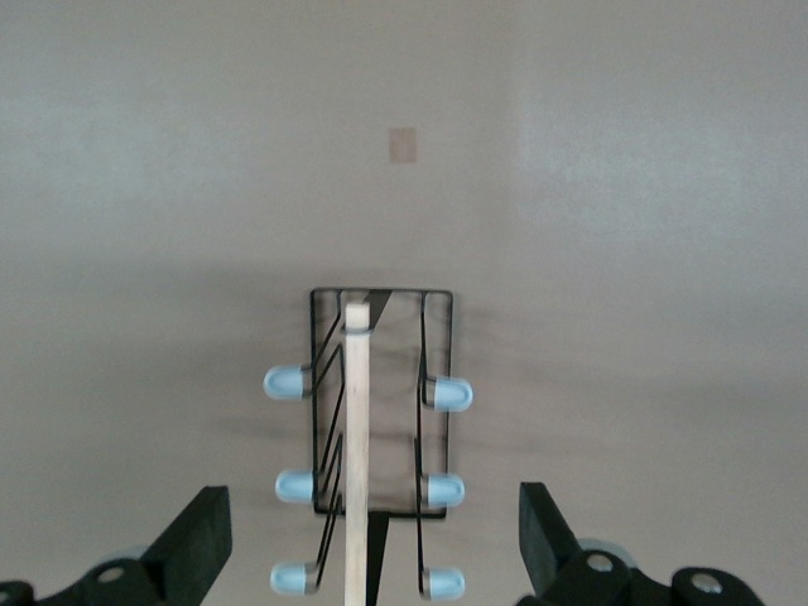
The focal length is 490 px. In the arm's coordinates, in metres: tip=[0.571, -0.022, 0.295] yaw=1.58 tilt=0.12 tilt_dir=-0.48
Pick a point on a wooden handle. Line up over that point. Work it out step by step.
Wooden handle: at (356, 455)
Where the gripper would land: (414, 314)
Gap right in the image ~ -0.028 m
Gap up in the image ~ -0.049 m
Image right, in the arm's axes = (cos(yaw), sin(yaw)) = (cos(1.58), sin(1.58)) = (-0.009, 1.000)
Image up, in the arm's axes = (-sin(yaw), cos(yaw)) = (-1.000, -0.009)
Move = gap right * image right + gap up * image up = -0.028 * (-0.009, 1.000) + (-0.049) * (-1.000, -0.009) = (0.049, -0.028) m
Target = tip + move = (0.571, -0.022) + (0.049, -0.028) = (0.620, -0.050) m
Length of the move = sqrt(0.049**2 + (-0.028)**2) = 0.056 m
Already lined up (within 0.02 m)? 0.056 >= 0.02, so no
